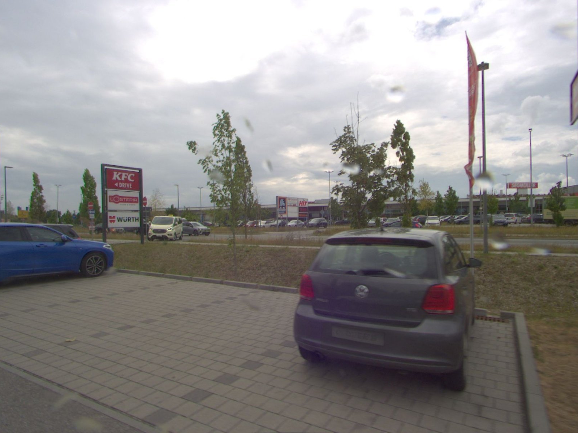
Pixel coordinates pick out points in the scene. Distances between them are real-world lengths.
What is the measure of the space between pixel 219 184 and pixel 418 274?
10960 millimetres

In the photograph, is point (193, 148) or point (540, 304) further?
point (193, 148)

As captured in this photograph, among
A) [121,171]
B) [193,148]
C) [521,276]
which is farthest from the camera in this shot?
[121,171]

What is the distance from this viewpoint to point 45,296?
751cm

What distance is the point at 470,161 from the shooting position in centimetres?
962

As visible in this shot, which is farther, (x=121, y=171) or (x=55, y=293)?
(x=121, y=171)

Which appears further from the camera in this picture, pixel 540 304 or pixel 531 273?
pixel 531 273

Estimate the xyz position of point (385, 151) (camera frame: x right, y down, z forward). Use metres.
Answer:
(3.18, -2.07, 11.68)

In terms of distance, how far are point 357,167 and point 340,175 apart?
0.93 meters

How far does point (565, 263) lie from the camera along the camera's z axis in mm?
11834

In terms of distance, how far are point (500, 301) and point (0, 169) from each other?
21776mm

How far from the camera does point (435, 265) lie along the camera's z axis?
3.00m

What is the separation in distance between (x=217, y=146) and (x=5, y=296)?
28.5 ft

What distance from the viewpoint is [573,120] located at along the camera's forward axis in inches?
227

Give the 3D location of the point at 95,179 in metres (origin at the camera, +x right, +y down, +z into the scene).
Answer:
(-20.04, -3.67, 36.94)

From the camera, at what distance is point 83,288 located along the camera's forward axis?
832cm

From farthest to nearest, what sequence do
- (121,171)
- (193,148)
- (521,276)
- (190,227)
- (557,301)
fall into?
(190,227), (121,171), (193,148), (521,276), (557,301)

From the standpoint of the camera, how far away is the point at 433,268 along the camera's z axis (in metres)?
3.15

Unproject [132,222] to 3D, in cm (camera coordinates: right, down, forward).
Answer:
(-919, 35, 2084)

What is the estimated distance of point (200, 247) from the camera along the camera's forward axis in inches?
768

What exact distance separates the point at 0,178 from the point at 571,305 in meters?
23.4

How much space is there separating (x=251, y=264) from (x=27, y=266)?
9.11 m

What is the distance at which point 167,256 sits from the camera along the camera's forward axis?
60.6 feet
